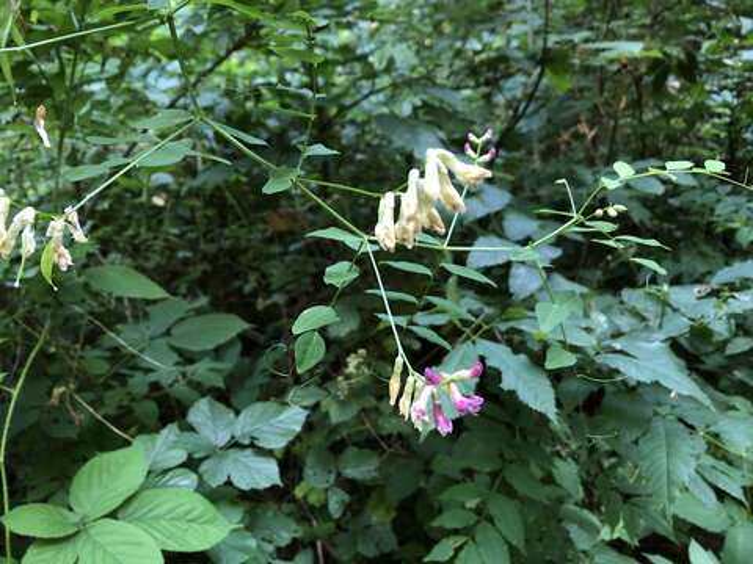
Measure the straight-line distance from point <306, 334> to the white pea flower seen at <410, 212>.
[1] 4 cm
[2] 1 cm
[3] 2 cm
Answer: 1
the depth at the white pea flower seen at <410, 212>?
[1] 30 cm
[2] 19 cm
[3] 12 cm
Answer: 2
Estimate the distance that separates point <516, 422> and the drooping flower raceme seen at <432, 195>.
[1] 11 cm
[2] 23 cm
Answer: 1
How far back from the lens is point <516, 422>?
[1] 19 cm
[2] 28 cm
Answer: 2
